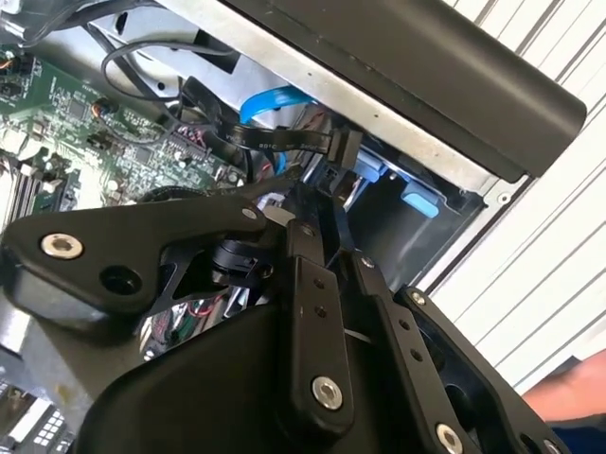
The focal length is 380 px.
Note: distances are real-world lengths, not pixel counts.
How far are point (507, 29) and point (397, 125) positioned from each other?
20.1cm

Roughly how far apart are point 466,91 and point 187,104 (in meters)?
0.213

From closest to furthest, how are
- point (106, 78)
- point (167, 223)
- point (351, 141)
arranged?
point (167, 223) → point (351, 141) → point (106, 78)

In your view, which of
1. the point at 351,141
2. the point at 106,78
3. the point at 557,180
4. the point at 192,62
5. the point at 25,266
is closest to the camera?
the point at 25,266

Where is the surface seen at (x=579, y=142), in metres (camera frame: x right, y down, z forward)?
(0.222, -0.066, 0.296)

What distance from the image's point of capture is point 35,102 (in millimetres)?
290

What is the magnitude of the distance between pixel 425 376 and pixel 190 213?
68 millimetres

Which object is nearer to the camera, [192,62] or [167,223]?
[167,223]

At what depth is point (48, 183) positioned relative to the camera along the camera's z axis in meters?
0.299

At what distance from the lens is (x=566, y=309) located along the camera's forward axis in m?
0.362

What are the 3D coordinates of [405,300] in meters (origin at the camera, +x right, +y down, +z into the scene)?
(0.032, 0.023, 0.116)

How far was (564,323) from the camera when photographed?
14.57 inches

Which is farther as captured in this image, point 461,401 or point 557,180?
point 557,180

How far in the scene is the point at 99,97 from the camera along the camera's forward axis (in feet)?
0.935

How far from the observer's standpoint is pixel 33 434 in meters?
0.334

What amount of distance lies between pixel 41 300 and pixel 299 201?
99mm

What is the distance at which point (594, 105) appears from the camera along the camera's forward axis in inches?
11.16

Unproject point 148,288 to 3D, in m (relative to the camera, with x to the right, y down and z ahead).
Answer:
(-0.029, 0.012, 0.071)

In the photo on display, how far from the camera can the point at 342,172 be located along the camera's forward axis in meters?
0.165

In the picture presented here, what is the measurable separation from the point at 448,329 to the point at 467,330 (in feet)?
1.019

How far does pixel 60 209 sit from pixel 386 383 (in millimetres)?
340

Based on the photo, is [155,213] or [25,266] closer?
[25,266]

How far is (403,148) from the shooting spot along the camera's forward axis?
0.465ft
